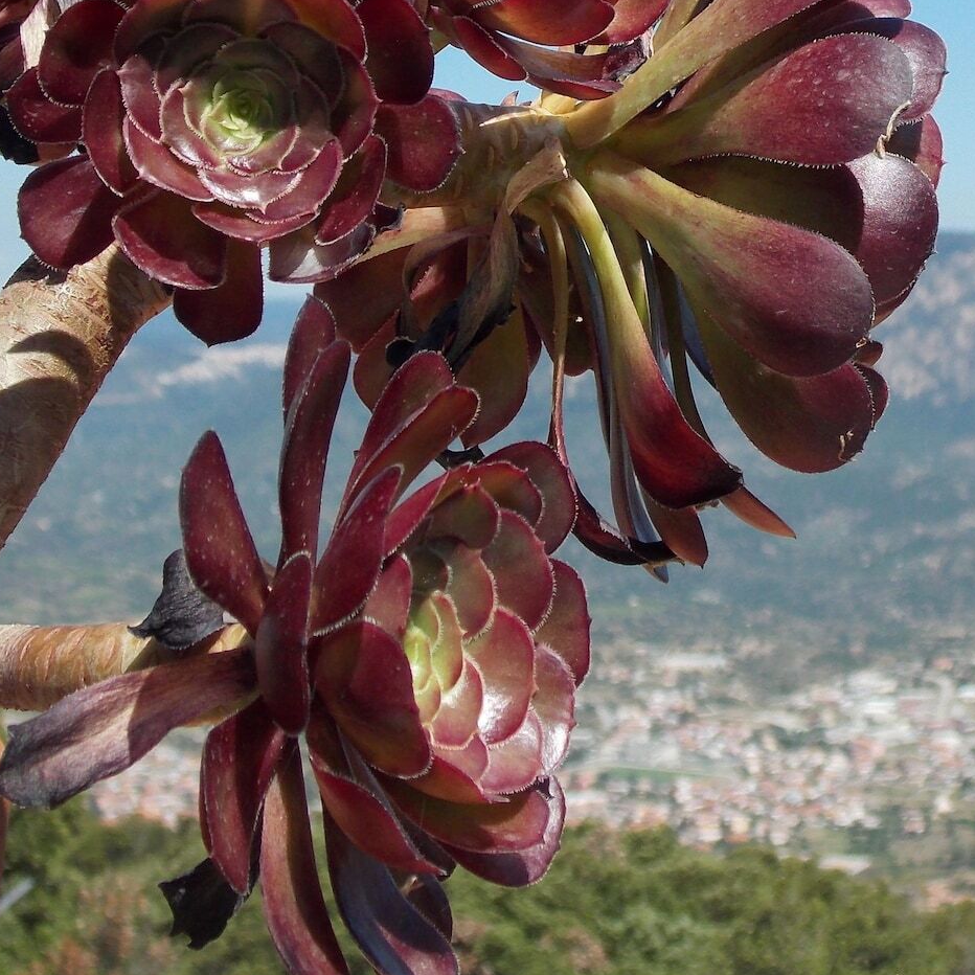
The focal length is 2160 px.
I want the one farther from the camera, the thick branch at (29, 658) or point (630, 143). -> point (630, 143)
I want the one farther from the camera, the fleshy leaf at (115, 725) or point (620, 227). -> point (620, 227)
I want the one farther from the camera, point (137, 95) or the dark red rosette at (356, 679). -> point (137, 95)
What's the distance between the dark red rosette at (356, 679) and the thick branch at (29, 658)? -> around 0.09 metres
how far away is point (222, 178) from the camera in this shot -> around 0.48 metres
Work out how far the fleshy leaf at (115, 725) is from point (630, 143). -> around 0.22 metres
